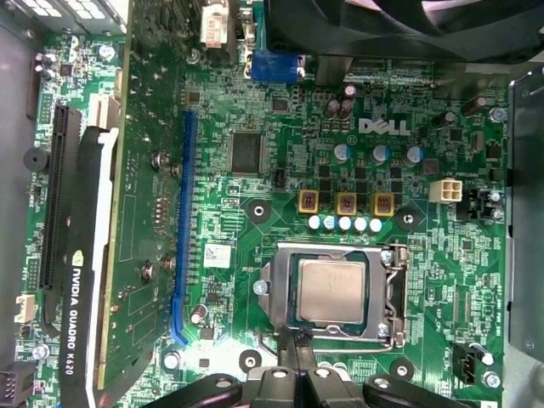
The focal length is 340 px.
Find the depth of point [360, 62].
~172 millimeters
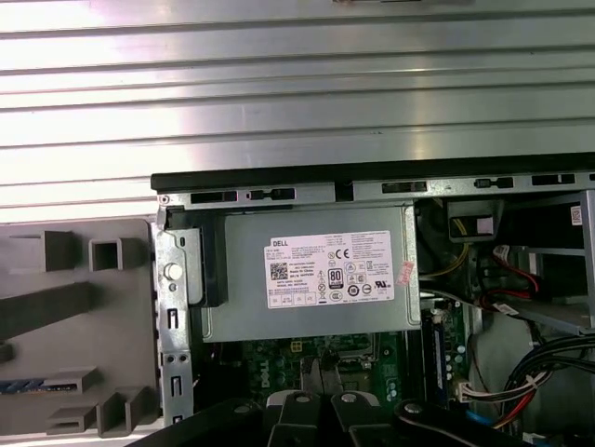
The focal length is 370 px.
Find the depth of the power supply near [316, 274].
~224 millimeters
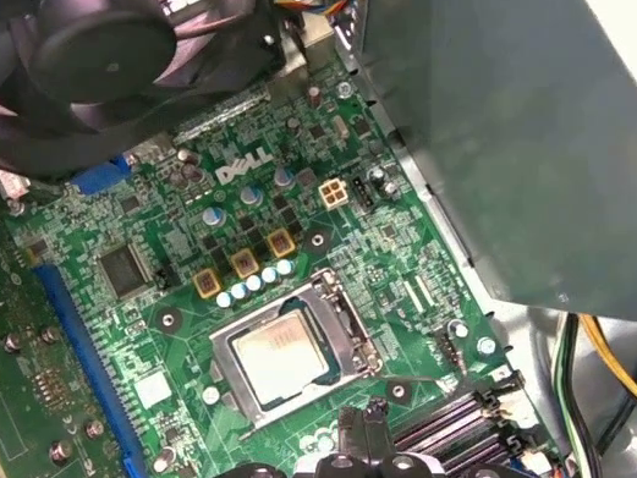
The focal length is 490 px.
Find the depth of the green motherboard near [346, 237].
~219 millimeters
